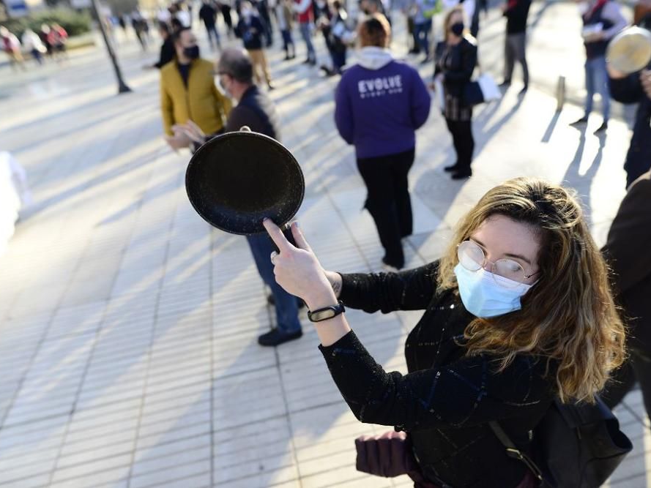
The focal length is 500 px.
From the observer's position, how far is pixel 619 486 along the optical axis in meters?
2.51

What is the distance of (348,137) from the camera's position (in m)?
4.21

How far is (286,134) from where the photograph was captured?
8798 mm

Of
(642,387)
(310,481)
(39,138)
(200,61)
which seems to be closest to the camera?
(642,387)

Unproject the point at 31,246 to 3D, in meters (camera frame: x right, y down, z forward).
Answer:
(-3.51, 0.03, 5.95)

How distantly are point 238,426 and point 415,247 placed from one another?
246 cm

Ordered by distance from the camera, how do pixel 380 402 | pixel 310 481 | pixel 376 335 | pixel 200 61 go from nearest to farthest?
pixel 380 402 < pixel 310 481 < pixel 376 335 < pixel 200 61

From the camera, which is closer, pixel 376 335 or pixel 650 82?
pixel 650 82

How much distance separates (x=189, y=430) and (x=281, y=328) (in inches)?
39.5

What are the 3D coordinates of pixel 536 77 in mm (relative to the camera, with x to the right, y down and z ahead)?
(4299, -3405, 10244)

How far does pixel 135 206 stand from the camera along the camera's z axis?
6.67 m

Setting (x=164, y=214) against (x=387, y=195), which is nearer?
(x=387, y=195)

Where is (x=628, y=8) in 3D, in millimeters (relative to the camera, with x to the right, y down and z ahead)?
(9574, -7448, 15896)

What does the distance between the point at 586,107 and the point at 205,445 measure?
692cm

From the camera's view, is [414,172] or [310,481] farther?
[414,172]

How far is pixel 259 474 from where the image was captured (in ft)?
9.15

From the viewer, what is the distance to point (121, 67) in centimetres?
1919

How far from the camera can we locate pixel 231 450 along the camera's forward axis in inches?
116

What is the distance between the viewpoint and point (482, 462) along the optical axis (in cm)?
158

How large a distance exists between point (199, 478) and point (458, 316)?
198 centimetres

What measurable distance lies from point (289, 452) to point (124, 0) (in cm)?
3992

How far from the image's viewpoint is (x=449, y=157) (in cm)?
690

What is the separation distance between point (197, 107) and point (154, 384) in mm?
2410
